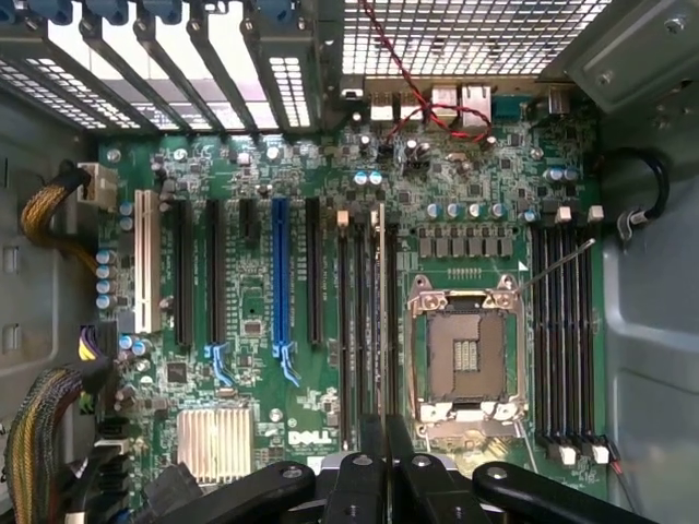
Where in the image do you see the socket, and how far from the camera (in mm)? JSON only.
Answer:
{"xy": [464, 354], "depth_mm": 274}

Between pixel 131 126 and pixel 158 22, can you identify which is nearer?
pixel 158 22

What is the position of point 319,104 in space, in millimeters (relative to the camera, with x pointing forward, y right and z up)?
(237, -16, 90)

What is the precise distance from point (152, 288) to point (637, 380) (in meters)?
0.293

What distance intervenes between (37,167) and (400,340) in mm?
228

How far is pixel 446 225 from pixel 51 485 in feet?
0.815

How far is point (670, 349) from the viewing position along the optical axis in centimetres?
22.5

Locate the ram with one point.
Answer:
[381, 307]

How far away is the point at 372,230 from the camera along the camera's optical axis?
27.1 cm

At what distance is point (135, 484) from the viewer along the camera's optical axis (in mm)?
266

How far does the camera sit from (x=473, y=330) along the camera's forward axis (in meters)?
0.274

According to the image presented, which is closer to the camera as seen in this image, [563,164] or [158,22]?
[158,22]

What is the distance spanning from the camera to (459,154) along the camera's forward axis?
274mm

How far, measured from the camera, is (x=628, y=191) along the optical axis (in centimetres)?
25.4

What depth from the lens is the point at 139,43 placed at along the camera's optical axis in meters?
0.168

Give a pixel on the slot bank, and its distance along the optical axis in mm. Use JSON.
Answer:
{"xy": [366, 329], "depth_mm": 272}

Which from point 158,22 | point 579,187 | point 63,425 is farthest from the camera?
point 579,187

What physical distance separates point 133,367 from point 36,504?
0.295 feet

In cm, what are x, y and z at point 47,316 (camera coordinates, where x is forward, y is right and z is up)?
(23.3, -16.5, -2.7)

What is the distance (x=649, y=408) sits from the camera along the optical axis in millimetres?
240
